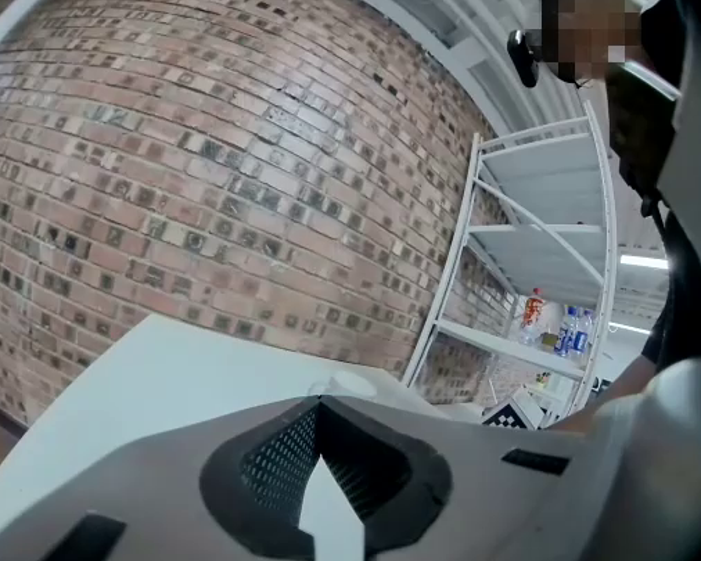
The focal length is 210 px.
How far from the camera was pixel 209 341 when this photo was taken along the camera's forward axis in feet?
1.382

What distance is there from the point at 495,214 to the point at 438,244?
626mm

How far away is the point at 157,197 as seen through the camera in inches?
14.68

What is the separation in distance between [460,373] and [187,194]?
157.4cm

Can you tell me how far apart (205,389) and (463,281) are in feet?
3.716

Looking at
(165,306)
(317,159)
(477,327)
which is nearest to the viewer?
(165,306)

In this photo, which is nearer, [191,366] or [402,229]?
[191,366]

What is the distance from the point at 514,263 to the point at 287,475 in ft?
4.194

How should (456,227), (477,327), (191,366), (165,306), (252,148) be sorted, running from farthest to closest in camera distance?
(477,327), (456,227), (252,148), (165,306), (191,366)

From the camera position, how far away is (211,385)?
0.910ft

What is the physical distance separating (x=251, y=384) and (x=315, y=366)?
0.243 m

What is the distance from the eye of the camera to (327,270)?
63.7cm

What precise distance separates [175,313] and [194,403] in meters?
0.326

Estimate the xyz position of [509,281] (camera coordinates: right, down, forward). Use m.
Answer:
(1.039, 0.005, 1.228)

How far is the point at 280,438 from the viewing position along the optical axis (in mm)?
65

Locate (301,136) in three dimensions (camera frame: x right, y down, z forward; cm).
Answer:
(-13.6, -43.5, 54.5)

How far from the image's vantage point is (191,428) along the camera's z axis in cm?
5.6

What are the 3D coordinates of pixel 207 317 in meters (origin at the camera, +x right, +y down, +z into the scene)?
(-0.378, 0.100, 0.472)

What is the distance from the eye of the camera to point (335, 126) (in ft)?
1.950

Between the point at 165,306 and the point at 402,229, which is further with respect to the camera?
the point at 402,229

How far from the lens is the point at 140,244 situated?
365 mm

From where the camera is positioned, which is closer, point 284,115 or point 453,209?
point 284,115

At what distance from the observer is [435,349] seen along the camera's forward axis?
3.256 ft
